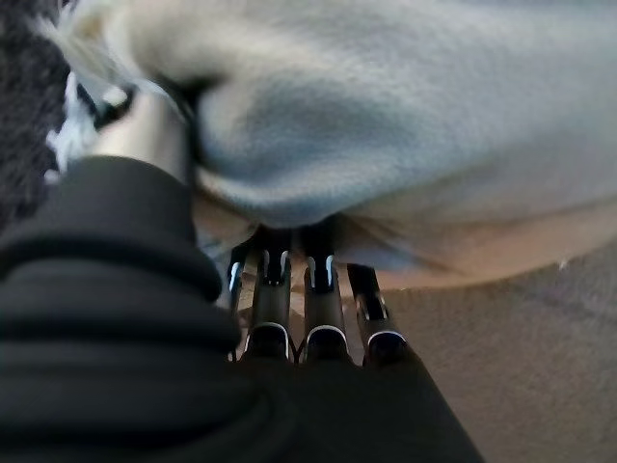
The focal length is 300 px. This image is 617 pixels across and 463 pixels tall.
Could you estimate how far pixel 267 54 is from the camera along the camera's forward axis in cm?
7.6

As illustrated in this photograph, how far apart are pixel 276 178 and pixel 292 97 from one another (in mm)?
22

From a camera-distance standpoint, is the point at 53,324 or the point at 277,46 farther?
the point at 277,46

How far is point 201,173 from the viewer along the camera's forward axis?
0.092 meters

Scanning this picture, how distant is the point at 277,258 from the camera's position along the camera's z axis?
0.119m

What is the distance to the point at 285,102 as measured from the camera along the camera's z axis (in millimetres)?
77

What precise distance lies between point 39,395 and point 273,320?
65mm

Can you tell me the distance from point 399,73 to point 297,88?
0.081 feet

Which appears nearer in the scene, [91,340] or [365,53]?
[91,340]

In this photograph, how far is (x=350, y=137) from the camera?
0.078 meters

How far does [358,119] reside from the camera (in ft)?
0.245

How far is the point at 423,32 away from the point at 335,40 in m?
0.020

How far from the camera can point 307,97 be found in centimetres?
7.5

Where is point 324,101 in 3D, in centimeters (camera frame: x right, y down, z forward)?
(0.9, -2.7, 7.5)

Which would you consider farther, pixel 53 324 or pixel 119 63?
pixel 119 63

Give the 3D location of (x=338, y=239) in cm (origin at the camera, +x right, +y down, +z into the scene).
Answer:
(2.1, 1.1, 12.1)

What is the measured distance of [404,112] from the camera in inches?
2.91

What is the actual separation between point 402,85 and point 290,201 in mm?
40

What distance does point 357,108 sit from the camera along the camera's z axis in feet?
0.242

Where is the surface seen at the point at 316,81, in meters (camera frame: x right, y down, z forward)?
(0.007, -0.032, 0.074)

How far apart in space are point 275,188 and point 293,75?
0.030 meters
